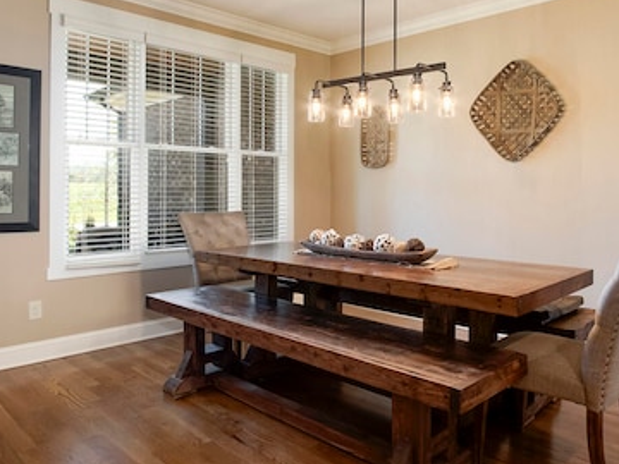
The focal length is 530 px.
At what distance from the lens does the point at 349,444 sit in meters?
2.38

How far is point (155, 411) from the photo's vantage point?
291 cm

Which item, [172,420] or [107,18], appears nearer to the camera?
[172,420]

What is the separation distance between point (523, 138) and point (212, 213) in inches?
95.0

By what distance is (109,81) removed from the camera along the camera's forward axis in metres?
3.95

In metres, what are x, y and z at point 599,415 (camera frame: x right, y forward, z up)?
(1.06, 1.92, -0.66)

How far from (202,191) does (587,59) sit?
10.4 ft

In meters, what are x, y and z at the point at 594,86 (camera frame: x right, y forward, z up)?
(1.99, 3.45, 1.01)

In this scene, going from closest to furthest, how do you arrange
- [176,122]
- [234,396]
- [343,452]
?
[343,452], [234,396], [176,122]

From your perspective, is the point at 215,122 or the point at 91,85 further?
the point at 215,122

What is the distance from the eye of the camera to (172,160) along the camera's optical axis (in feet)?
14.3

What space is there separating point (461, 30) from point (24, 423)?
394 centimetres

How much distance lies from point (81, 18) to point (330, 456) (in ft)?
10.8

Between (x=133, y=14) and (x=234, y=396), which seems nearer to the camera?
(x=234, y=396)

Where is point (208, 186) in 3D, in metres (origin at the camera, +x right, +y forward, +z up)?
(-0.84, 4.59, 0.40)

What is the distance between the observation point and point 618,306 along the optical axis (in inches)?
73.3

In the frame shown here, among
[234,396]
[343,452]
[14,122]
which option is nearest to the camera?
[343,452]

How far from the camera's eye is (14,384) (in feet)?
11.1

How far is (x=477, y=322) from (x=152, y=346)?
8.54 ft

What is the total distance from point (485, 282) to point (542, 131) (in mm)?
2015

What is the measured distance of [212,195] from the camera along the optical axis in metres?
4.62

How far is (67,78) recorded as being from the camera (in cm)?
376

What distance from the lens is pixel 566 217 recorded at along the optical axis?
366 centimetres
